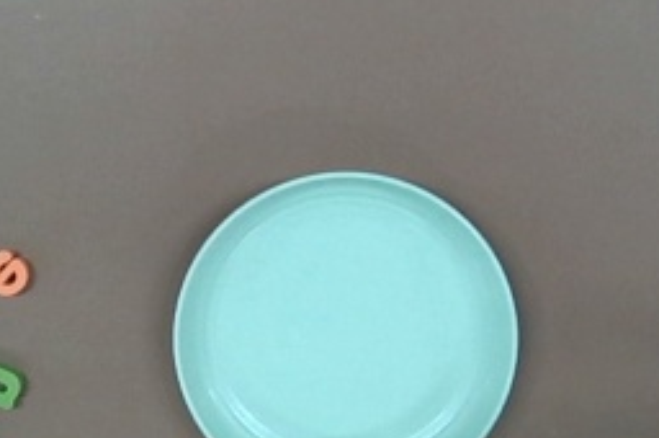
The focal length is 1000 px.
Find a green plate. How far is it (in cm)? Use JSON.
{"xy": [348, 341], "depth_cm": 59.5}
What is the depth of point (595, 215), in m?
0.588
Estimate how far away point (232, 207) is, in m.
0.590
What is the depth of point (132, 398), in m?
0.607
